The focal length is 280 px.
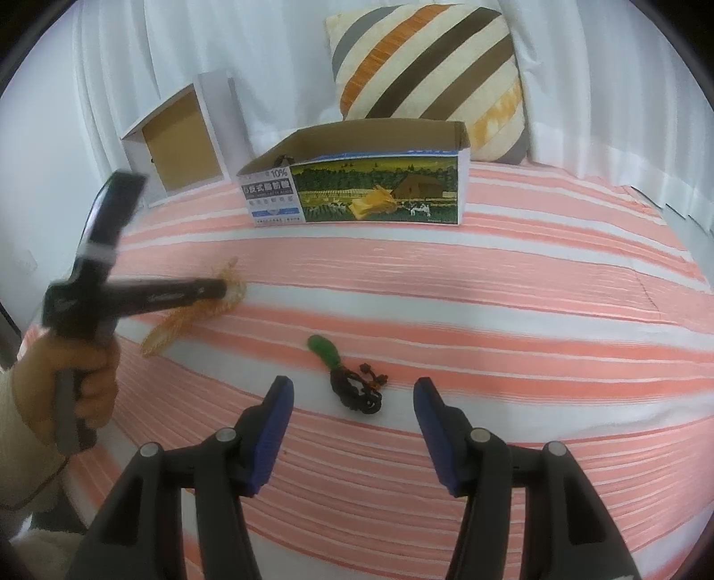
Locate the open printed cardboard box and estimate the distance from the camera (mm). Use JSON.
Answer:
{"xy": [379, 192], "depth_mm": 271}

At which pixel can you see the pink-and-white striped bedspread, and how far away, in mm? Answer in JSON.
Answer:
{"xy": [490, 285], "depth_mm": 204}

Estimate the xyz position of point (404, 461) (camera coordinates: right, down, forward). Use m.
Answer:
(0.027, 0.080, 0.125)

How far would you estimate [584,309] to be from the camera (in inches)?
6.57

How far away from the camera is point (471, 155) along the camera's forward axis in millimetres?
429

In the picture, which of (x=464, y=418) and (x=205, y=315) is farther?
(x=205, y=315)

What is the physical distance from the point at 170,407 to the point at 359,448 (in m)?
0.147

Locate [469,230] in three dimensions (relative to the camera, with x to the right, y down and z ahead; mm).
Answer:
(125, -82, 265)

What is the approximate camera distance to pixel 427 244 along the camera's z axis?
257 millimetres

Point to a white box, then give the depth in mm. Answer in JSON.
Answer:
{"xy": [179, 142], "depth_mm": 614}

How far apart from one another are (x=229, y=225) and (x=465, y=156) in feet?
1.123

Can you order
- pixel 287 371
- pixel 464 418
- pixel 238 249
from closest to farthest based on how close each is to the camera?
pixel 464 418 < pixel 287 371 < pixel 238 249

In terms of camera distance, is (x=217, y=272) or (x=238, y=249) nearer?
(x=217, y=272)

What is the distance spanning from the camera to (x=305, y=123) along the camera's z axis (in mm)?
507

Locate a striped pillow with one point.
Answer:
[428,75]

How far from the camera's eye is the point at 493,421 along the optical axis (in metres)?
0.130

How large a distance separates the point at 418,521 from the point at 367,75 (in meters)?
0.618

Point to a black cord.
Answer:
[352, 379]

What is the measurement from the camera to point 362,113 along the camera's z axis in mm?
437

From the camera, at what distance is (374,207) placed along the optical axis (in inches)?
11.32

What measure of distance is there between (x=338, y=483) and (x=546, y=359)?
0.152 m

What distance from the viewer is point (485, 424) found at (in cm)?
13.0
